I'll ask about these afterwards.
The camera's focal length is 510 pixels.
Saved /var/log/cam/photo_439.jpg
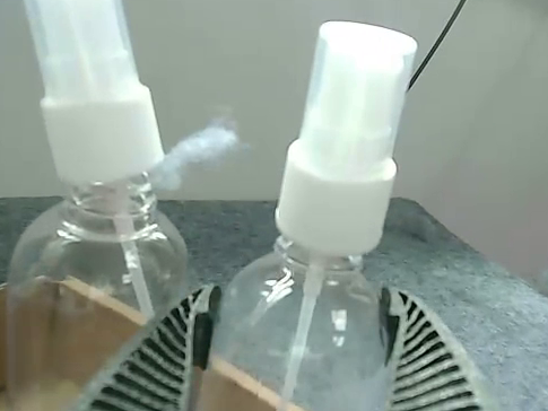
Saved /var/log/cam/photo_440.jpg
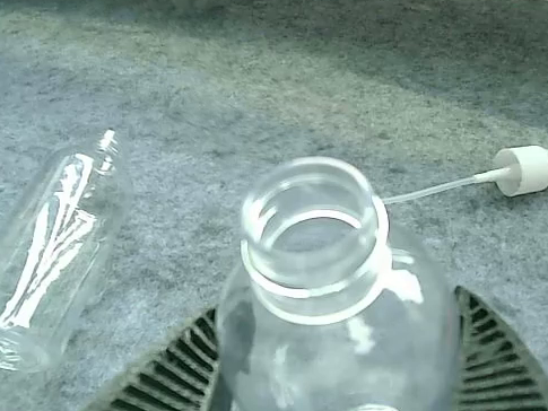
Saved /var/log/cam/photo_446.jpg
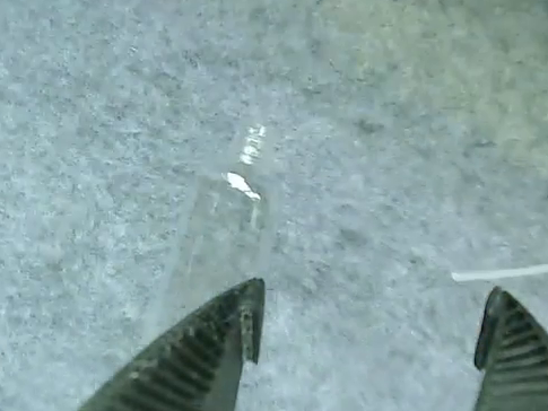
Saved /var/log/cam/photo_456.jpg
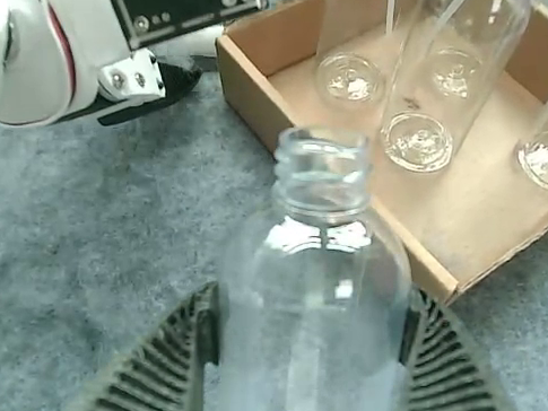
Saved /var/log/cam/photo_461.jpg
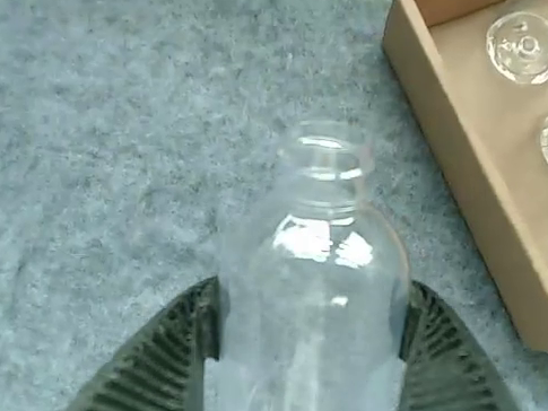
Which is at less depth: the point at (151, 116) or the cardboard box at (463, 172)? the cardboard box at (463, 172)
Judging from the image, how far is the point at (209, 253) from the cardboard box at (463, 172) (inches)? 4.4 inches
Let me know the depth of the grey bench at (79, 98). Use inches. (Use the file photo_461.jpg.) 9.3 inches
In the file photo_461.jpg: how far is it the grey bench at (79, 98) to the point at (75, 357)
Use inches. 4.4 inches
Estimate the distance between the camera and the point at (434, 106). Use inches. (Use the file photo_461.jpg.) 8.1 inches
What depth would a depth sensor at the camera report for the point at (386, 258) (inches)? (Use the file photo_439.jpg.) 14.2 inches
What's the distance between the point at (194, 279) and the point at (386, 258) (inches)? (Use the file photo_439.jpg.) 5.7 inches
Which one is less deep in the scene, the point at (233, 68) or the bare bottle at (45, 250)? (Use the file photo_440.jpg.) the bare bottle at (45, 250)
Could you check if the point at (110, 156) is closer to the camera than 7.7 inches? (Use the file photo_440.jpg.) nope
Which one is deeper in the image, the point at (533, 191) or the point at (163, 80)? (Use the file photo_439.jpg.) the point at (533, 191)
